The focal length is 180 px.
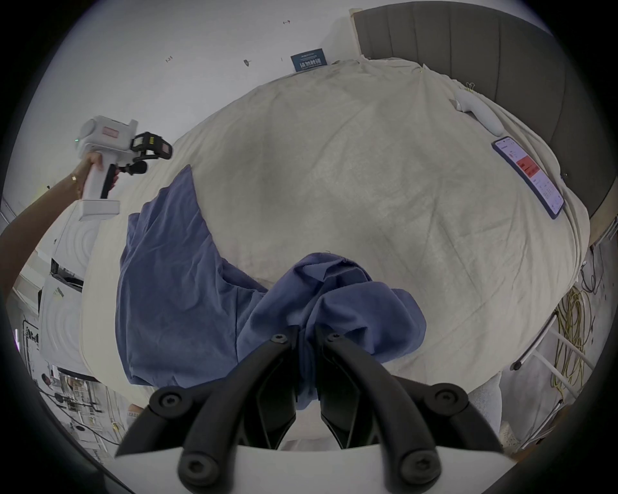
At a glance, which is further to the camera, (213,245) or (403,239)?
(213,245)

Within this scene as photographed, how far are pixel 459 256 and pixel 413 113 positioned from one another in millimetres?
268

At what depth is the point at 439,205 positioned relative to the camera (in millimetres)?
162

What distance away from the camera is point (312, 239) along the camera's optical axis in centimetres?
19.1

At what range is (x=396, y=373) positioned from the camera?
0.383 ft

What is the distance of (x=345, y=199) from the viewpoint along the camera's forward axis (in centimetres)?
20.0

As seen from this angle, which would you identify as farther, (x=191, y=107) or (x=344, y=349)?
(x=191, y=107)

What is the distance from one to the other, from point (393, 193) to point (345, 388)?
0.622ft

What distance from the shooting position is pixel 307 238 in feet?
0.635

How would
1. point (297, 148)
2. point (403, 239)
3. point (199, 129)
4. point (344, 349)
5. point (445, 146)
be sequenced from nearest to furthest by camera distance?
point (344, 349) < point (403, 239) < point (445, 146) < point (297, 148) < point (199, 129)

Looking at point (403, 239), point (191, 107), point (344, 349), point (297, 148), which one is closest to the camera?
point (344, 349)

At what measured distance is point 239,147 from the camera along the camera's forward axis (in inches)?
13.16

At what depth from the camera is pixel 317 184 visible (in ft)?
0.726

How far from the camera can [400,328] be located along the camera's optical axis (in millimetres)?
104

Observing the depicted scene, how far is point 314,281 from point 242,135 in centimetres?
40.2

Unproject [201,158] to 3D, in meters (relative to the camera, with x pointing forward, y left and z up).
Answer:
(0.385, 0.278, 0.232)

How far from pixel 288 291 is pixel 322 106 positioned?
15.37 inches

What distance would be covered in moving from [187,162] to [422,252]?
1.897 feet

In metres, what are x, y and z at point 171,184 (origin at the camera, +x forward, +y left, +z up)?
(0.368, 0.357, 0.163)

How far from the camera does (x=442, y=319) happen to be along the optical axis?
12.2 centimetres

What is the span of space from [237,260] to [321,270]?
0.405ft

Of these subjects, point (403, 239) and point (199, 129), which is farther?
point (199, 129)

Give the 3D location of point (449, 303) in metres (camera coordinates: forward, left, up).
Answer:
(0.125, -0.123, -0.049)
